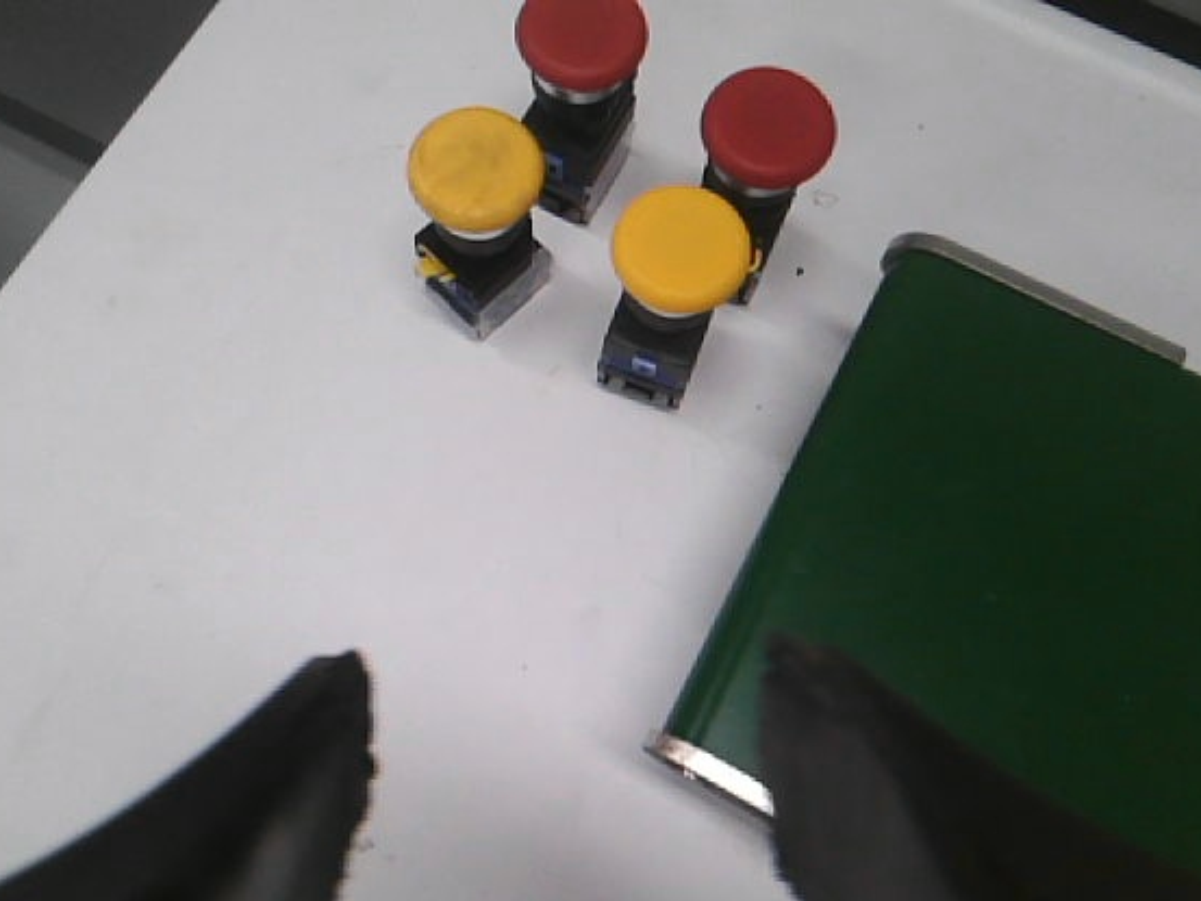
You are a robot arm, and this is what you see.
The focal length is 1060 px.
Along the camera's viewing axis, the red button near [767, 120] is 30.2 centimeters out.
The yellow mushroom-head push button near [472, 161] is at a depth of 29.7 centimeters.
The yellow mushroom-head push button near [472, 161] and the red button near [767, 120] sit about 8.4 centimeters from each other.
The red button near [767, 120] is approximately 3.7 centimeters in width.
